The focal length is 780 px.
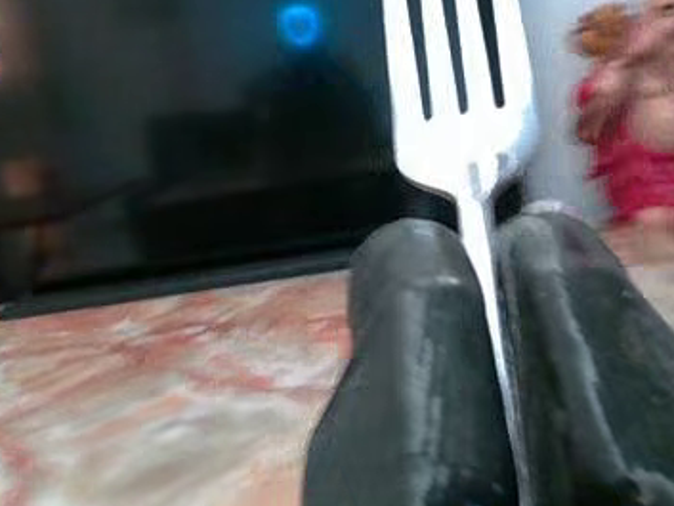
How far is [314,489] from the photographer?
0.229 ft

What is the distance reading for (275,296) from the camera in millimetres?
891

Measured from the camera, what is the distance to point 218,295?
0.932 m

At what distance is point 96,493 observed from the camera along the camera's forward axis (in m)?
0.507

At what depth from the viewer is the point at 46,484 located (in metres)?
0.533

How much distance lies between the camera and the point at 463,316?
0.244ft

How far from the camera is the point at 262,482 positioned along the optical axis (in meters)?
0.480

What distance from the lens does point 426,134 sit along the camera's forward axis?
11.9 cm

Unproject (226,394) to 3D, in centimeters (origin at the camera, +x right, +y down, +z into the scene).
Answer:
(-8.9, 11.6, 63.2)

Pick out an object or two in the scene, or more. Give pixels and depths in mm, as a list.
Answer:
- fork (466, 146): 116 mm

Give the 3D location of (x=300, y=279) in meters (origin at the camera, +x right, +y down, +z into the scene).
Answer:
(-0.042, 0.034, 0.934)
